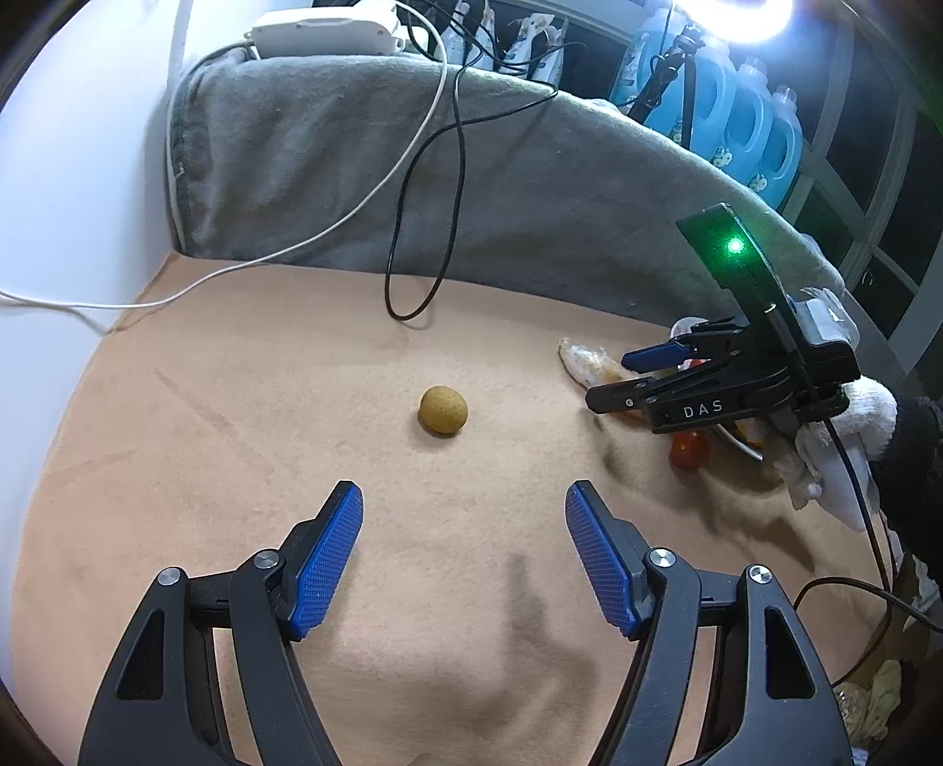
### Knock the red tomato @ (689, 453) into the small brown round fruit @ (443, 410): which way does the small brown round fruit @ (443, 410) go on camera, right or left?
left

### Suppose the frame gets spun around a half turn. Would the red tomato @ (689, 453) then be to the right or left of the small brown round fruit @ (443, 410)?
left

